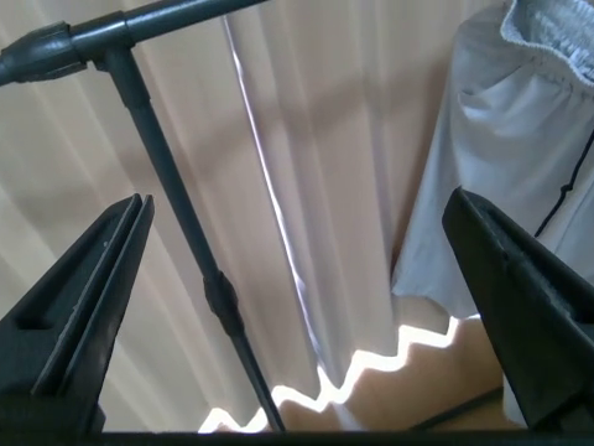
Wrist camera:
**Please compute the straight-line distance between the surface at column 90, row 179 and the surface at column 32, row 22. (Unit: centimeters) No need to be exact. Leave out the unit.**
21

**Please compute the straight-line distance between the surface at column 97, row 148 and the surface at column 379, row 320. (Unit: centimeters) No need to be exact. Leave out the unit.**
76

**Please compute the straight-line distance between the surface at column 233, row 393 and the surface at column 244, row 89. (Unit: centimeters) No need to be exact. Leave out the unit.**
78

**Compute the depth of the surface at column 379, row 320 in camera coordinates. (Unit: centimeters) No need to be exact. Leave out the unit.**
102

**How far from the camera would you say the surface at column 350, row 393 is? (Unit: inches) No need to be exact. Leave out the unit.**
46

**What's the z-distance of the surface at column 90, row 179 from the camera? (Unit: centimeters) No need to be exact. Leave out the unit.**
58

